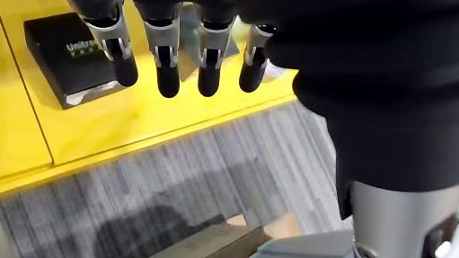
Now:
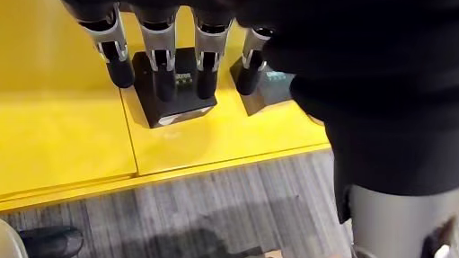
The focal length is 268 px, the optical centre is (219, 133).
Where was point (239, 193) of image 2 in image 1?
[195, 163]
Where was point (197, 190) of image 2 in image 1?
[148, 166]
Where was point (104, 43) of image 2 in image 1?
on the gripper
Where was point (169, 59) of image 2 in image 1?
on the gripper
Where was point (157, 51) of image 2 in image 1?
on the gripper
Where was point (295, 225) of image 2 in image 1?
[257, 187]
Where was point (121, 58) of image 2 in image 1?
on the gripper
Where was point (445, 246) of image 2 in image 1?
on the gripper
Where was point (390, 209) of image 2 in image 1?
on the gripper
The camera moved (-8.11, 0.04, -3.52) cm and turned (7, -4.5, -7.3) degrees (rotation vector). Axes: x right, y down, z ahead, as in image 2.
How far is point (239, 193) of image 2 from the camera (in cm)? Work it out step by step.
In image 1: (195, 163)
Lens distortion: small
With the camera's turn undone = (195, 163) rotated by (-7, 4.5, 7.3) degrees = (210, 194)
Shift in x = 210 - 239 = -29 px
Pixels from centre = 210 - 219 = -9 px
Depth = (focal length · move right - pixels from centre · move ahead) / shift = (268 · (-8.11) - (-9) · (-3.52)) / (-29) = (-2173.48 - 31.68) / (-29) = -2205.16 / (-29) = 76.0 cm
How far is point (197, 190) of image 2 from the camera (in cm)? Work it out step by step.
In image 1: (148, 166)
Lens distortion: small
With the camera's turn undone = (148, 166) rotated by (-7, 4.5, 7.3) degrees = (163, 191)
Shift in x = 163 - 197 = -34 px
Pixels from centre = 163 - 219 = -56 px
Depth = (focal length · move right - pixels from centre · move ahead) / shift = (268 · (-8.11) - (-56) · (-3.52)) / (-34) = (-2173.48 - 197.12) / (-34) = -2370.6 / (-34) = 69.7 cm
